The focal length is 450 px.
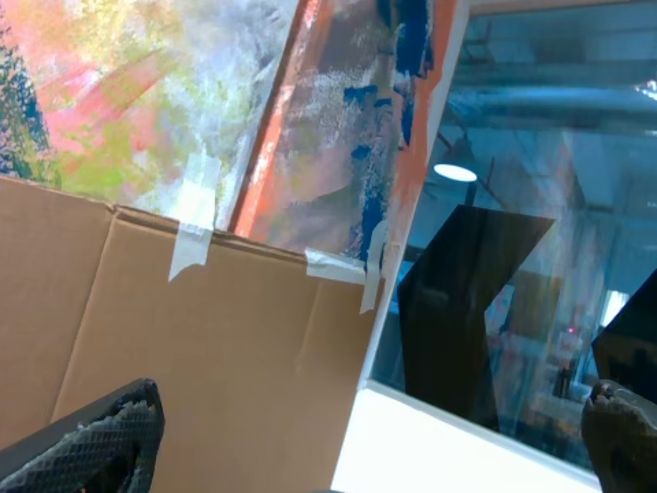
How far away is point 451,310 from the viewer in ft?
2.940

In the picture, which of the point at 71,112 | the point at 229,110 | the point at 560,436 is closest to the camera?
the point at 71,112

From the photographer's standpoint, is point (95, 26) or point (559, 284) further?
point (559, 284)

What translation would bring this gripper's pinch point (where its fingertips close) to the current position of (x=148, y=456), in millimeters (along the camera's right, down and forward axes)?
(-45, 10, 1)

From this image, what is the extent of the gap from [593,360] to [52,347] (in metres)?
0.792

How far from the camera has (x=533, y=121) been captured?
0.849m

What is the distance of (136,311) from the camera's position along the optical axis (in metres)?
0.541

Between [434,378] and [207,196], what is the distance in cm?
58.7

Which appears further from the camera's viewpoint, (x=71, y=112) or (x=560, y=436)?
(x=560, y=436)

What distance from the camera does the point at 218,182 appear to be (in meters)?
0.601

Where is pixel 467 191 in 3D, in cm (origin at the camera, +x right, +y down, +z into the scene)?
(29.2, -11.6, 91.0)

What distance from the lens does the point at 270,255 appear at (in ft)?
2.251

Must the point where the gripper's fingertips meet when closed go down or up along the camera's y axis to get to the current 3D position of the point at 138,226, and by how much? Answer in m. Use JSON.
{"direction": "up", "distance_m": 0.056}

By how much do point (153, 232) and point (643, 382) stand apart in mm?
779

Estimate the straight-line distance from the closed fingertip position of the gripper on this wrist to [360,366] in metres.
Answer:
0.869

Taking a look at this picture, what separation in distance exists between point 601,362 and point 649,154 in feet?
1.232

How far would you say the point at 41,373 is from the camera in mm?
476

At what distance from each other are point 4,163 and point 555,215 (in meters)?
0.813

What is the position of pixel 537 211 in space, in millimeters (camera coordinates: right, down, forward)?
(404, -68, 823)

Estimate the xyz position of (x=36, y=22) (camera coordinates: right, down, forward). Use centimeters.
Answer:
(-26.4, -20.3, 42.7)

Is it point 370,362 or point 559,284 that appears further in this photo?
point 370,362

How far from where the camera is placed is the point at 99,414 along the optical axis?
8.1cm

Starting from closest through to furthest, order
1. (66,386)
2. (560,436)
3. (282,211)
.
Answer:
(66,386) < (282,211) < (560,436)

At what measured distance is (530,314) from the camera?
0.804 m

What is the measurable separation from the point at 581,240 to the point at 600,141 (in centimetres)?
18.8

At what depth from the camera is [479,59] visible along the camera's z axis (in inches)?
36.53

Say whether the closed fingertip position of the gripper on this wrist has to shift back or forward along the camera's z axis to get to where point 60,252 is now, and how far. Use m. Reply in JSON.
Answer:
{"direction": "forward", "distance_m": 0.375}
